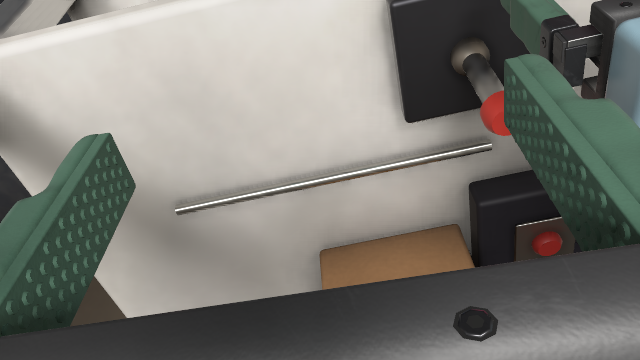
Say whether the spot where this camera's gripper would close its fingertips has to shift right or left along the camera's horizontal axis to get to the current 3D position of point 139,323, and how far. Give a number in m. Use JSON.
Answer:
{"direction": "left", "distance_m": 0.020}

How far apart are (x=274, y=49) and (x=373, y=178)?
0.495 feet

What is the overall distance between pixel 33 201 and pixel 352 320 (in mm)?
96

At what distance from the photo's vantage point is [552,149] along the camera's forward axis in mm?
113

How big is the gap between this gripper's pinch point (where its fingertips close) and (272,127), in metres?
0.28

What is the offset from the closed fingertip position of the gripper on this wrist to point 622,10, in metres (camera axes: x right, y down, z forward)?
(0.122, -0.051, 0.055)

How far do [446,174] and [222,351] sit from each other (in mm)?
431

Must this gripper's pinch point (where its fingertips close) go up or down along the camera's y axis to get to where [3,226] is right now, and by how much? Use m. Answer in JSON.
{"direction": "down", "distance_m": 0.026}

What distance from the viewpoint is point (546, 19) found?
9.15 inches

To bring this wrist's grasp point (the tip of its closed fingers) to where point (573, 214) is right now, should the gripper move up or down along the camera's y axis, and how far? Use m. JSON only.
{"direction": "down", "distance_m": 0.022}

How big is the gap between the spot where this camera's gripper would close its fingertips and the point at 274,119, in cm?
27.7

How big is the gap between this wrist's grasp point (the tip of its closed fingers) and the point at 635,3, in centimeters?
15.0

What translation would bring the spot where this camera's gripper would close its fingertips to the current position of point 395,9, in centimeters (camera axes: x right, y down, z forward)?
(5.4, -9.8, 19.8)

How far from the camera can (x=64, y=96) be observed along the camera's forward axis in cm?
40.0

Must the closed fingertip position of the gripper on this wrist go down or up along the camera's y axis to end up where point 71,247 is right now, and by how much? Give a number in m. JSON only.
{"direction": "down", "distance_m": 0.031}

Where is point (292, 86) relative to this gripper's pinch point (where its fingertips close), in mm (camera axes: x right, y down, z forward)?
(-17, -57, 255)

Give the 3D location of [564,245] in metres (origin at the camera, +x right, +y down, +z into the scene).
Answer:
(0.227, 0.061, 0.490)

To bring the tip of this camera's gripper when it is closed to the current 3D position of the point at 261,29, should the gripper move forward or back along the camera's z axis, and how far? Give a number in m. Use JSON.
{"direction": "forward", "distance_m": 0.223}

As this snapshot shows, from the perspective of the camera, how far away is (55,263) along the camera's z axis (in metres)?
0.12

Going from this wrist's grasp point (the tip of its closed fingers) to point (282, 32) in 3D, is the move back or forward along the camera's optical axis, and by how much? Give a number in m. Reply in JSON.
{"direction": "forward", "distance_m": 0.226}
